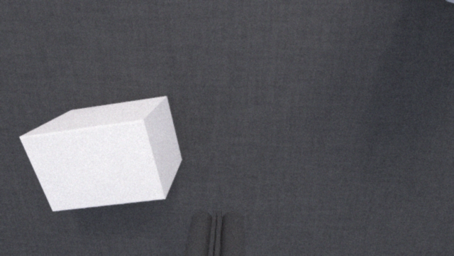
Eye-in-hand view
Of the block and the spot at pixel (254, 156), the one the claw is nearest to is the spot at pixel (254, 156).
To be in line with the spot at pixel (29, 218), the fingertips should slide 135mm to the left.
The left/right displacement of the spot at pixel (402, 119) relative to the tool tip is 105mm to the right.
In the pointing direction, the distance still to close between the jaws and the spot at pixel (29, 218) is 28mm.
To point right at the spot at pixel (402, 119), the image-frame shift for the gripper is up.
